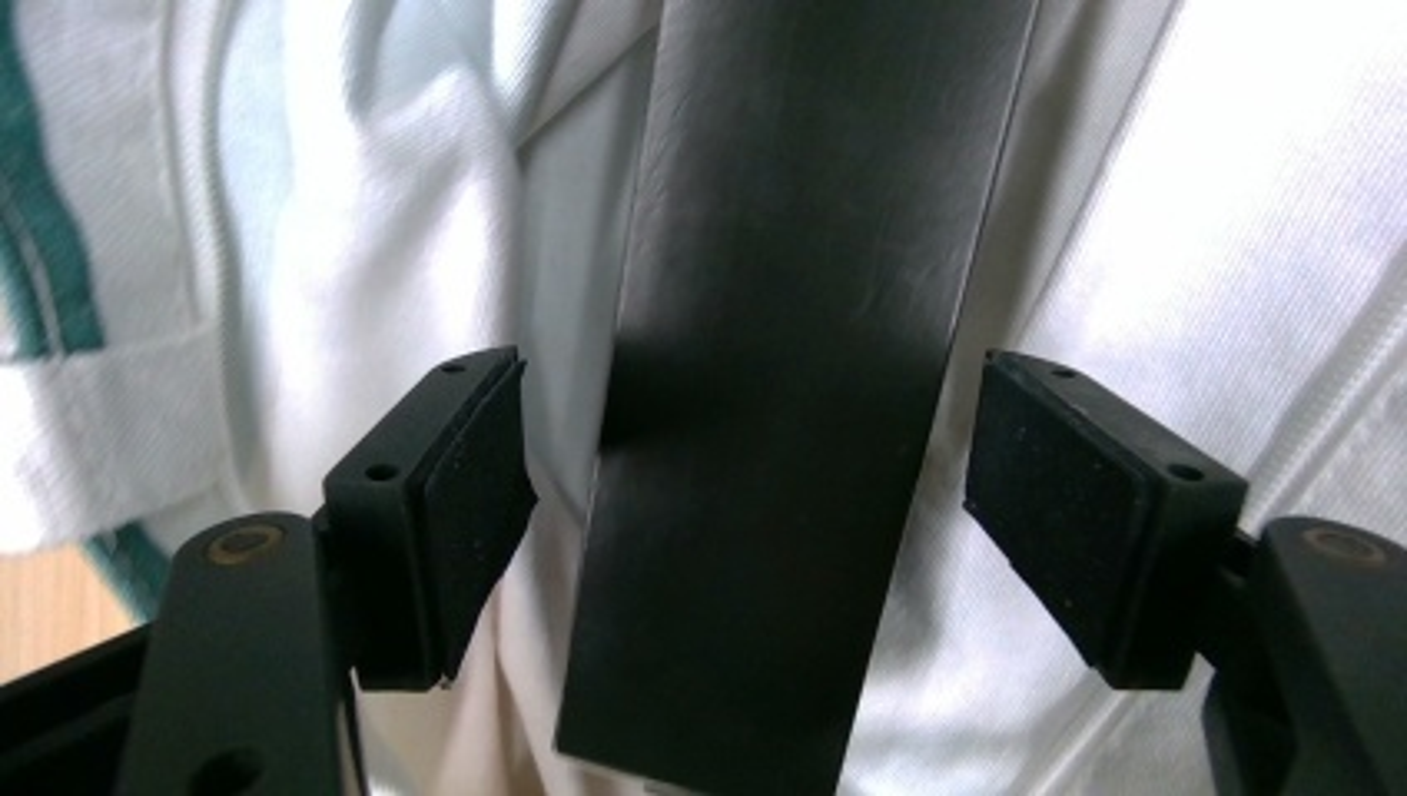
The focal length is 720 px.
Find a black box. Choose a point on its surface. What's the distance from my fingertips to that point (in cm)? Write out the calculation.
Where the fingertips would meet: pixel (767, 411), depth ≈ 11.2 cm
Black box: pixel (798, 250), depth ≈ 10.2 cm
Forward = object depth - fingertip depth = 10.2 - 11.2 = -1.0 cm
Right of the fingertips ≈ 0.3 cm
Down from the fingertips ≈ -2.3 cm
Total distance = √(forward² + right² + down²) = √((-1.0)² + 0.3² + (-2.3)²) = 2.5 cm
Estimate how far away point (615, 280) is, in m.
0.169
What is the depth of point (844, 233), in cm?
10.0
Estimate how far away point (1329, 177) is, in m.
0.106
